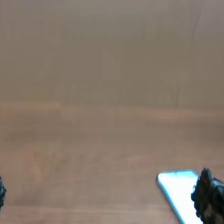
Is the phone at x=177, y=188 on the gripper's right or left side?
right

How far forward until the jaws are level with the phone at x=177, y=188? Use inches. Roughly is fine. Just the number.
7

